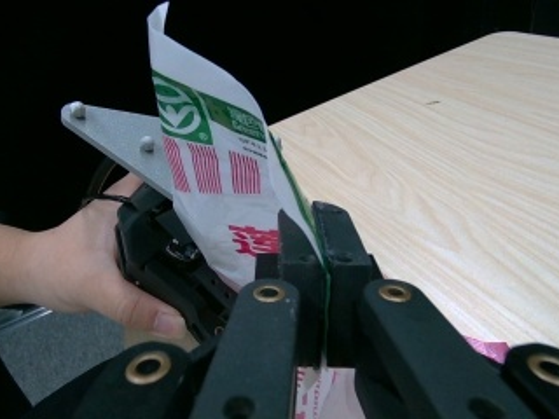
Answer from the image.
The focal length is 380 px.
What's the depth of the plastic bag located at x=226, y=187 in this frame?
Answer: Depth: 0.127 m.
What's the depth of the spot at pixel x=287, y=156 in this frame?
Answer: Depth: 0.423 m.
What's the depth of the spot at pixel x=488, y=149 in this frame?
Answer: Depth: 0.346 m.
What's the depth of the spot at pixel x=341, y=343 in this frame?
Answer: Depth: 0.082 m.
